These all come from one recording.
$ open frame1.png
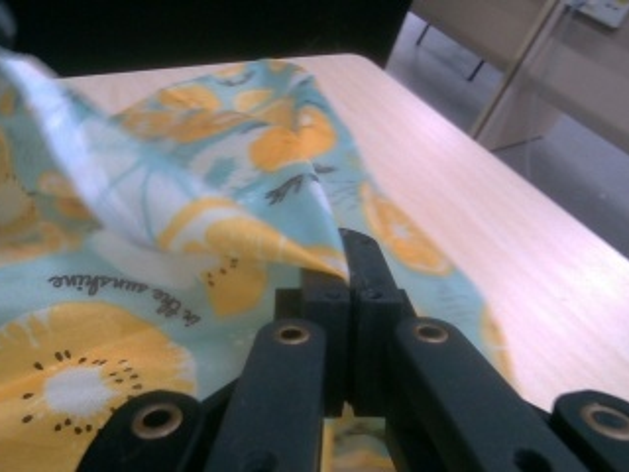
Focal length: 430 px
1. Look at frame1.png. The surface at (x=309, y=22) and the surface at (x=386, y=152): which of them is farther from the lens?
the surface at (x=309, y=22)
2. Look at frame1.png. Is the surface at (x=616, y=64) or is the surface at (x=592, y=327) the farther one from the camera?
the surface at (x=616, y=64)
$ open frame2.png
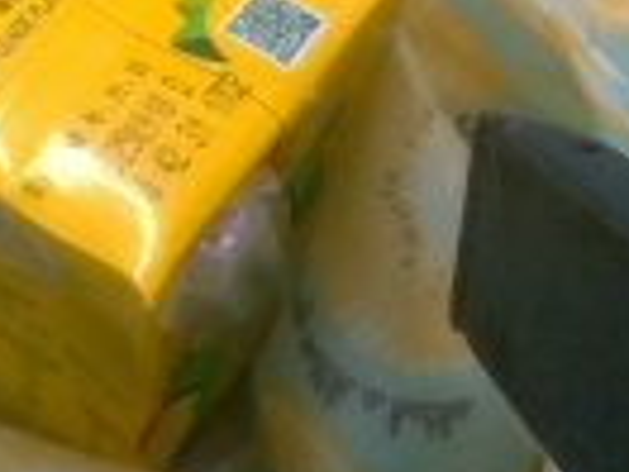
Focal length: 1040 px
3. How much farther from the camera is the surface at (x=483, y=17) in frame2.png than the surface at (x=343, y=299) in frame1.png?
9.1 cm
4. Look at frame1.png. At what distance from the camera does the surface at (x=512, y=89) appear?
about 154.3 cm
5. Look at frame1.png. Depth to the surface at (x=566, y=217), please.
about 44.3 cm
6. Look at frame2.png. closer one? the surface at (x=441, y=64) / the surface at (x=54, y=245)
the surface at (x=54, y=245)
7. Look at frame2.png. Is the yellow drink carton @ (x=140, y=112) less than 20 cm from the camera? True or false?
true
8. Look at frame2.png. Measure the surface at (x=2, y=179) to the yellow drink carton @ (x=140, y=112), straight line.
about 1.8 cm
